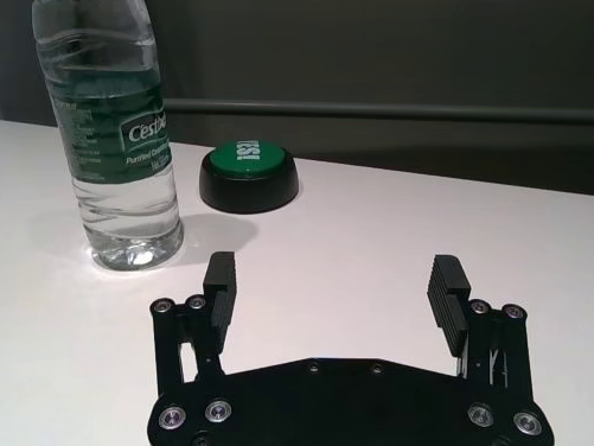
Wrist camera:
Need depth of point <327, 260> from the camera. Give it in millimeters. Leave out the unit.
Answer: 317
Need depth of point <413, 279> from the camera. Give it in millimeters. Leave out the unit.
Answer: 299
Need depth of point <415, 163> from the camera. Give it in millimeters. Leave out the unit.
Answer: 901
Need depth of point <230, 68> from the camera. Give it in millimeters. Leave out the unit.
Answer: 863
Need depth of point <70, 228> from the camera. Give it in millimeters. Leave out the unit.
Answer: 352
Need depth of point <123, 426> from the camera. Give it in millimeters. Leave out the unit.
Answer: 213
